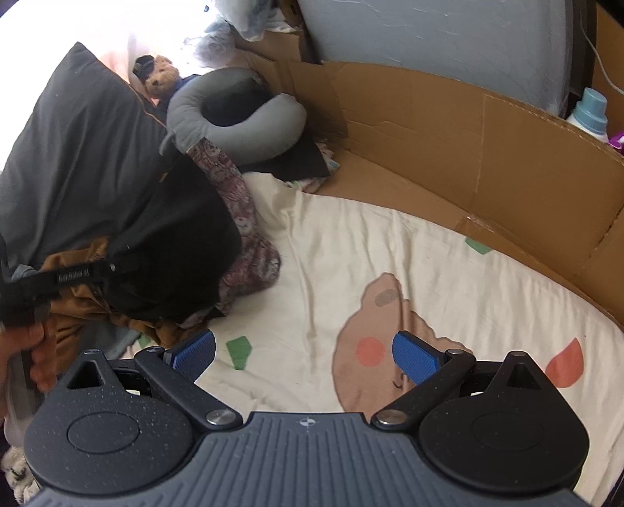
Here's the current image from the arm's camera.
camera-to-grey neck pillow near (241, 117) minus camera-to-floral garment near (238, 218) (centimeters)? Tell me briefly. Roughly 7.0 centimeters farther from the camera.
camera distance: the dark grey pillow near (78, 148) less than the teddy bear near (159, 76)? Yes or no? yes
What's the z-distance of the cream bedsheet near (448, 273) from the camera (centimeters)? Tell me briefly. Looks like 37.6 centimeters.
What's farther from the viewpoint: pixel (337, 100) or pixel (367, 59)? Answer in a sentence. Pixel (337, 100) is the more distant one.
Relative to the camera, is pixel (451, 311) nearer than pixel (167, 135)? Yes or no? yes
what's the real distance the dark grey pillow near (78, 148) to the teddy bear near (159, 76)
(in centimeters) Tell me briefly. Somewhere around 25.0 centimeters.
